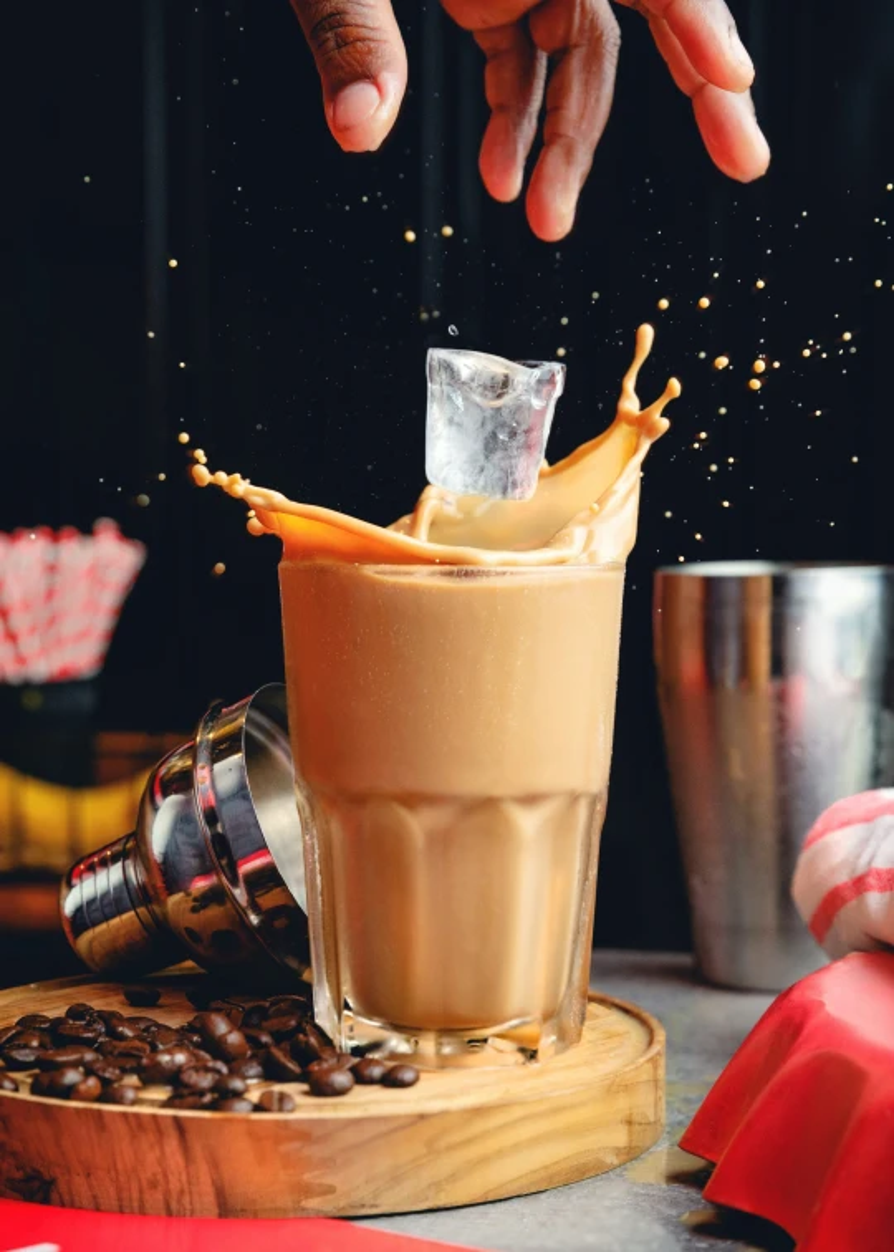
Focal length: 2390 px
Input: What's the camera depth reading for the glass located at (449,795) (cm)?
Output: The scene depth at the glass located at (449,795) is 58.5 centimetres.
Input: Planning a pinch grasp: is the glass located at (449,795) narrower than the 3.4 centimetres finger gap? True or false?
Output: False
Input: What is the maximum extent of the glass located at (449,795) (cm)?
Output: The maximum extent of the glass located at (449,795) is roughly 12.3 centimetres.
